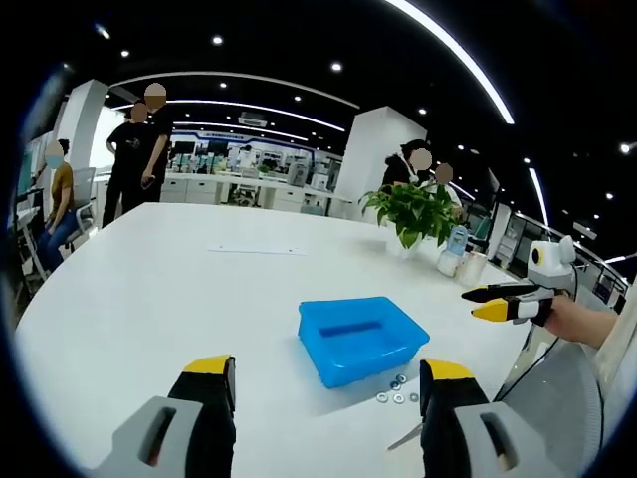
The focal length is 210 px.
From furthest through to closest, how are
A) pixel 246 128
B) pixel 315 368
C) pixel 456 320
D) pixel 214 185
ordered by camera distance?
pixel 246 128
pixel 214 185
pixel 456 320
pixel 315 368

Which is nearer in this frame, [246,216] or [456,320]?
[456,320]

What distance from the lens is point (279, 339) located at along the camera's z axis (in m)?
0.28

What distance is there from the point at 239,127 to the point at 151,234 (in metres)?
5.74

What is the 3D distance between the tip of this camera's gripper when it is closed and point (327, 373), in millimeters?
111

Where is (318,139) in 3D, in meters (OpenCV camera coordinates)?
(-0.310, -3.262, 5.145)

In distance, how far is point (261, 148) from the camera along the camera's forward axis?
499.5 centimetres

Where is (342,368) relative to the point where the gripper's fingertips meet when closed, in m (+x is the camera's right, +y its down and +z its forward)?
(0.010, 0.056, 0.080)

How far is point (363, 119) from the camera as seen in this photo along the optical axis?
2.93 m

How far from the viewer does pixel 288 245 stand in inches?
25.12

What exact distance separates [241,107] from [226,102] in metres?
0.55

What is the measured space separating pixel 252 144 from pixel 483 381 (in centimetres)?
620.4

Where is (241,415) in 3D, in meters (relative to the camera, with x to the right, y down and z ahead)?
(-0.089, 0.158, 0.153)

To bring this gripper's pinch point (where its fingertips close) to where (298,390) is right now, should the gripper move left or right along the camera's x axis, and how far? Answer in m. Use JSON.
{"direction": "left", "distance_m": 0.040}

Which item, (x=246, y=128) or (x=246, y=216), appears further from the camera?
(x=246, y=128)

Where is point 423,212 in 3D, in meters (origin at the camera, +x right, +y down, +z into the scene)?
(0.327, -0.159, 0.674)

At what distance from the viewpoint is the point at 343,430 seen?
164 mm

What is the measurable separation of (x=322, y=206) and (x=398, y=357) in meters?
3.99

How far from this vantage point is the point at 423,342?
26.1cm

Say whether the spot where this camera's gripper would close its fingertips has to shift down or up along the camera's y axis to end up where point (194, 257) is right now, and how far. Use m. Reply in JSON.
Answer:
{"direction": "up", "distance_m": 0.060}

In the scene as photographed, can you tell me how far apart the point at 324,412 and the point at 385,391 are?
8.7cm

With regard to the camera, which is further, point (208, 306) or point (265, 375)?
point (208, 306)

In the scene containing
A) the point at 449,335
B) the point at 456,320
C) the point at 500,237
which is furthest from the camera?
the point at 500,237

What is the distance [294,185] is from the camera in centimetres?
318.6

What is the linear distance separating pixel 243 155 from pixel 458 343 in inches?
218.86

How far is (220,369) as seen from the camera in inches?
3.18

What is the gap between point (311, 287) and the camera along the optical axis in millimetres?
436
